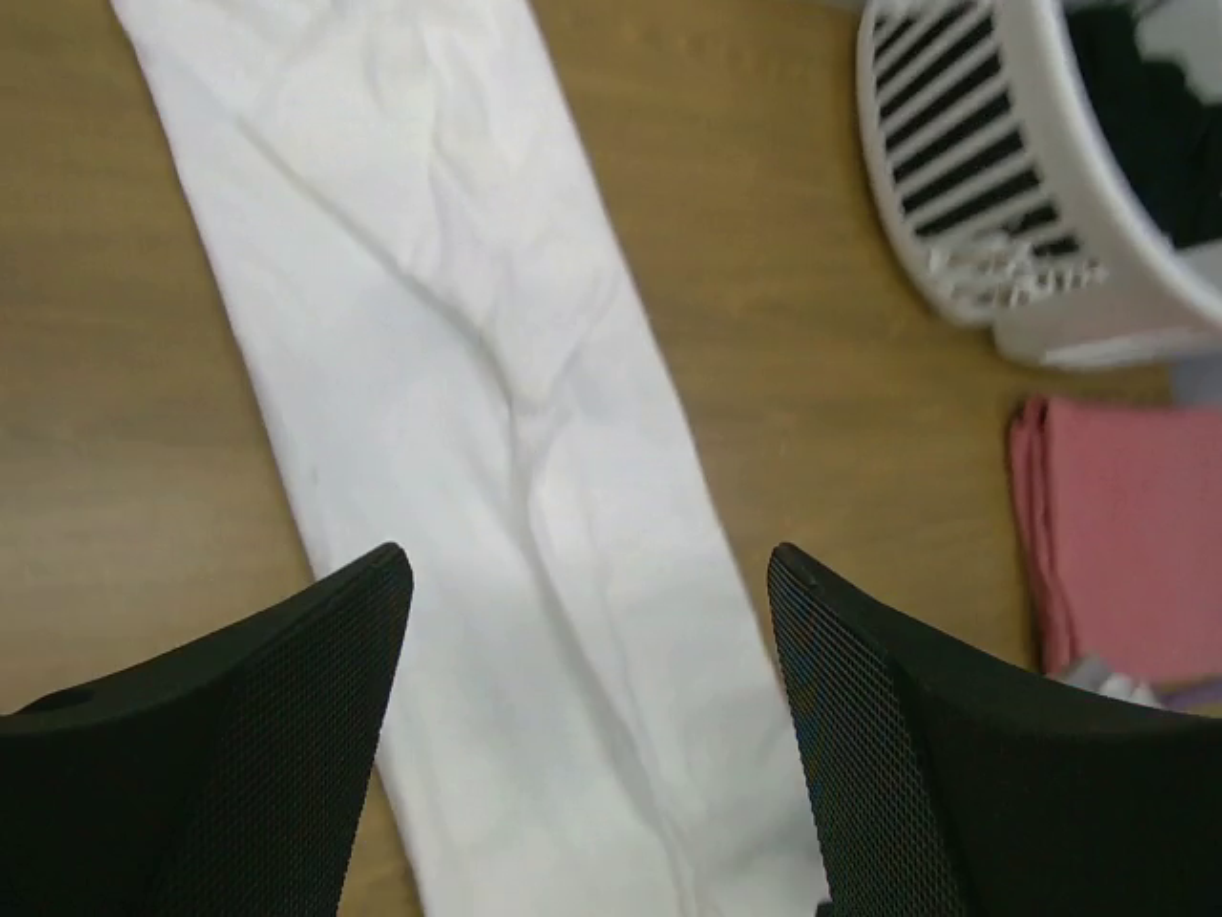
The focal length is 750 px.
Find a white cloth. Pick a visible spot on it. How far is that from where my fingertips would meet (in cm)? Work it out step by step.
Where the fingertips would meet: pixel (583, 562), depth: about 14.9 cm
White cloth: pixel (587, 759), depth: about 37.4 cm
Ahead = object depth - fingertip depth = 37.4 - 14.9 = 22.5 cm
Right of the fingertips: about -0.8 cm
Down from the fingertips: about 12.8 cm
Total distance = sqrt(ahead^2 + right^2 + down^2) = sqrt(22.5^2 + (-0.8)^2 + 12.8^2) = 25.9 cm
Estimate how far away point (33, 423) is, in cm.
30.0
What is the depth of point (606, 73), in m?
0.43
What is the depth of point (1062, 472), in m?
0.52
